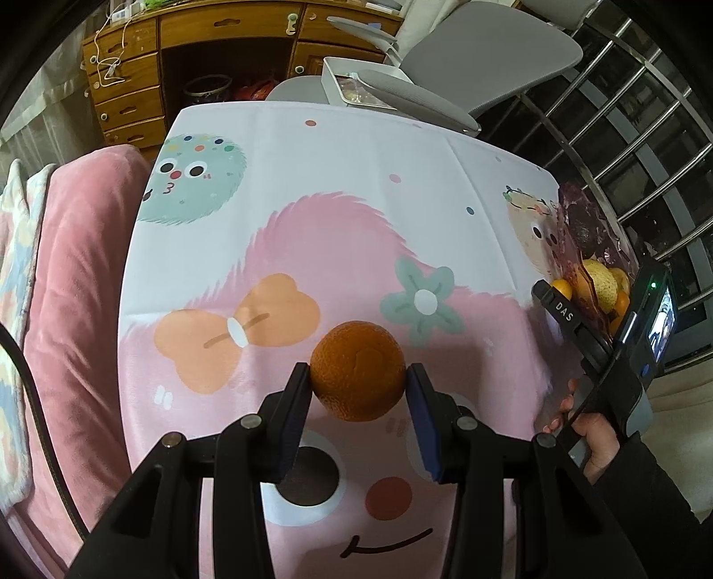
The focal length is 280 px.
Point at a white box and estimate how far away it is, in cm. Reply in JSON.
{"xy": [342, 67], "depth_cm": 58.4}
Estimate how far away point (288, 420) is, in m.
0.08
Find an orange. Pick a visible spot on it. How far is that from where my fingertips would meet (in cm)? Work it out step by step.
Where the fingertips would meet: pixel (354, 374), depth ≈ 13.1 cm
Orange: pixel (357, 366), depth ≈ 10.0 cm
Forward = object depth − fingertip depth = 10.0 − 13.1 = -3.1 cm
Right of the fingertips ≈ 0.1 cm
Down from the fingertips ≈ -1.1 cm
Straight-line distance = √(forward² + right² + down²) = √((-3.1)² + 0.1² + (-1.1)²) = 3.3 cm
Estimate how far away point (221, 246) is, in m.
0.17
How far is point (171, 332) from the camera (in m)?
0.15
